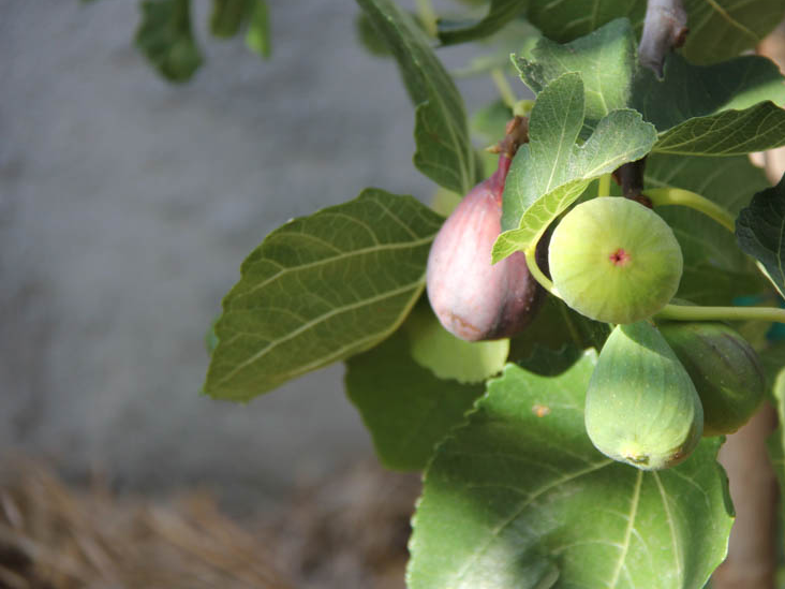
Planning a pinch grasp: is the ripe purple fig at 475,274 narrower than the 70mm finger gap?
Yes
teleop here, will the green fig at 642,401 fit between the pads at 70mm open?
Yes
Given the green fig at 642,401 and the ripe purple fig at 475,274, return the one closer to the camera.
The green fig
